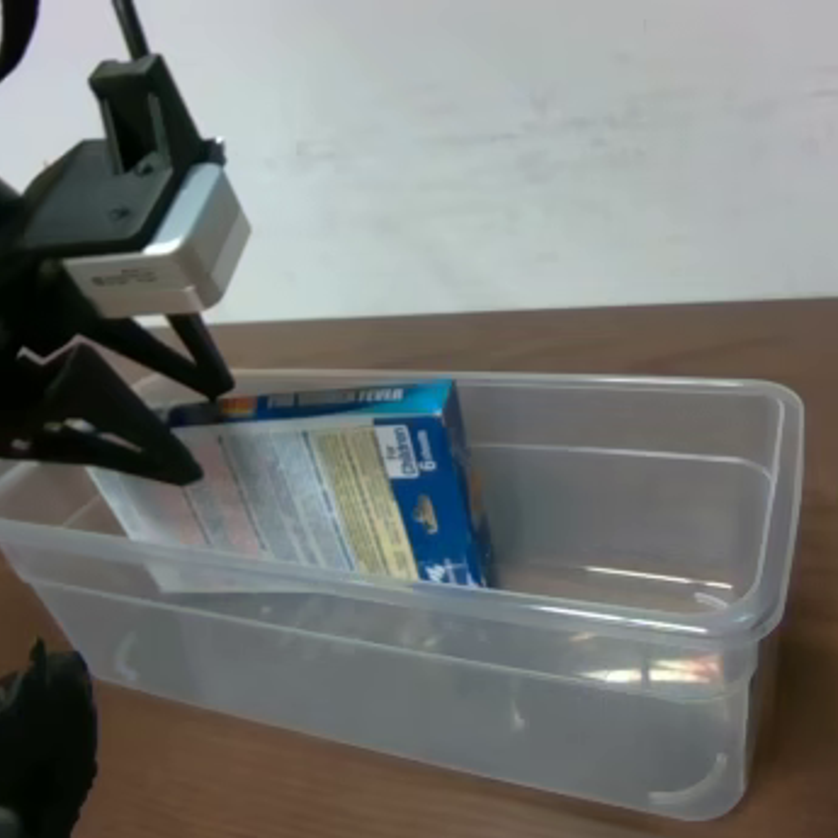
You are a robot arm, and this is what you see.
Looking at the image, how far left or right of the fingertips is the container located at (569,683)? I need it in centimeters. 2.5 to the right
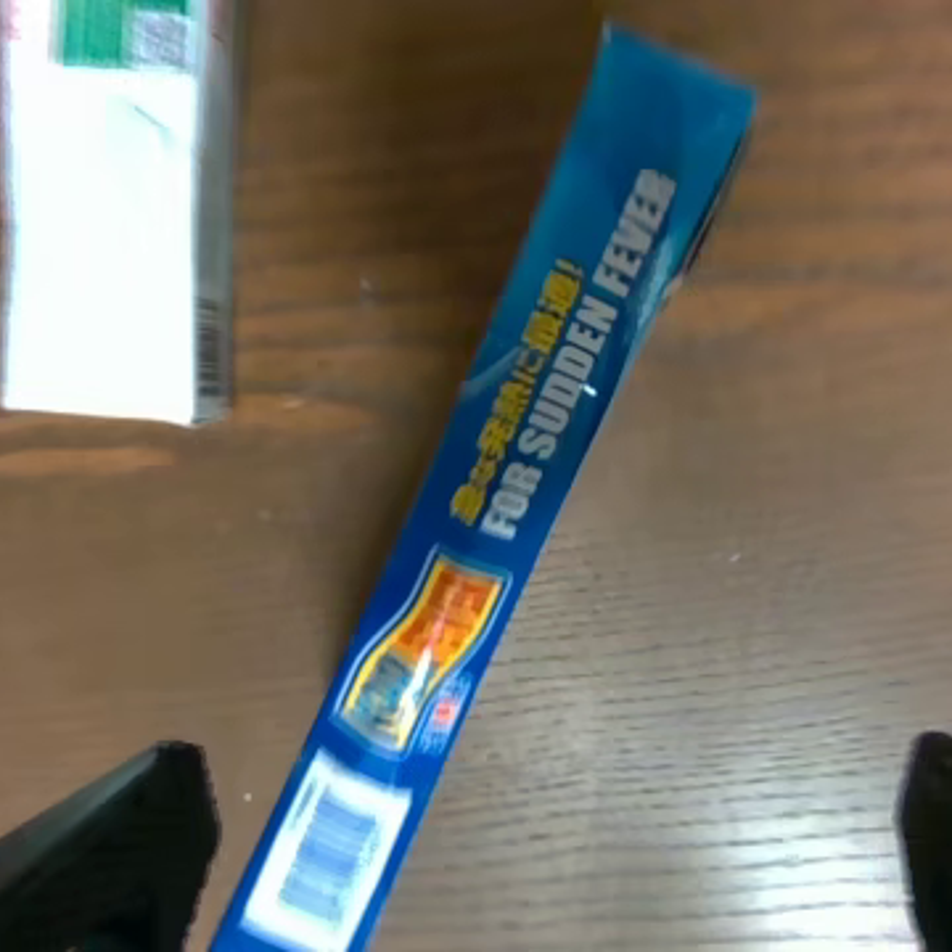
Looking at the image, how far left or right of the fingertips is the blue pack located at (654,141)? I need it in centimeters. 1.8 to the right
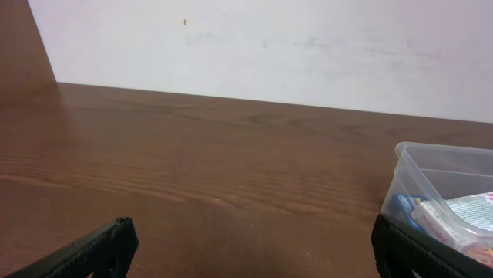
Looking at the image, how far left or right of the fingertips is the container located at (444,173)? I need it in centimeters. 25.1 to the right
